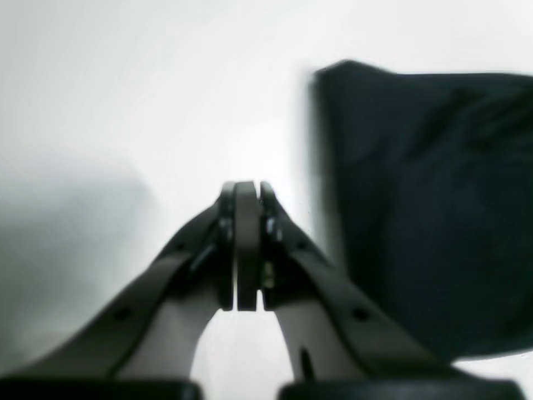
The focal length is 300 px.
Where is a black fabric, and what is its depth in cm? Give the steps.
Pixel: (460, 146)
Endpoints: (454, 74), (454, 357)
Span in pixels = 357 - 74 = 283 px
Physical span ≈ 18.2 cm
Distance = focal length · physical span / span in pixels = 300 · 18.2 / 283 = 19.3 cm
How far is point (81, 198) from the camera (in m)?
0.176
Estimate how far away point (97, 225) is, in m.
0.174
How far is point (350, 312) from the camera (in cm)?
6.3
